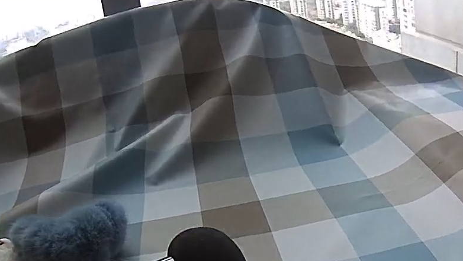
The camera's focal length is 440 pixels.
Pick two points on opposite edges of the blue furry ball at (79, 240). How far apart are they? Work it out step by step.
Physical size ≈ 9.4 cm
Edge pixels: (18, 254), (125, 230)
Size in pixels = √((125 - 18)² + (254 - 230)²) = 110 px
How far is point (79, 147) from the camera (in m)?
0.594
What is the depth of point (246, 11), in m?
0.625
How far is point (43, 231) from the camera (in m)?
0.344
